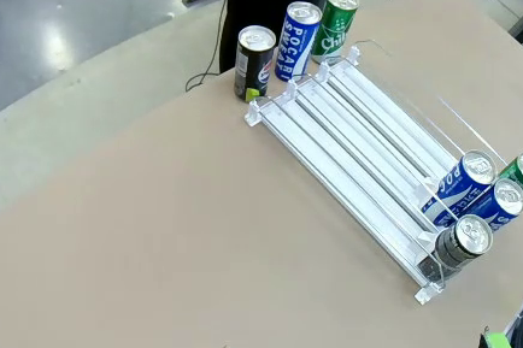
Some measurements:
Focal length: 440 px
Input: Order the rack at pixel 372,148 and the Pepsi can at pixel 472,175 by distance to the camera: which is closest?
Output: Pepsi can
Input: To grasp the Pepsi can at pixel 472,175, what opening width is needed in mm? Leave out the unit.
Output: 50
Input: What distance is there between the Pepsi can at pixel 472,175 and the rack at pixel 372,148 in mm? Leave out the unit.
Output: 191
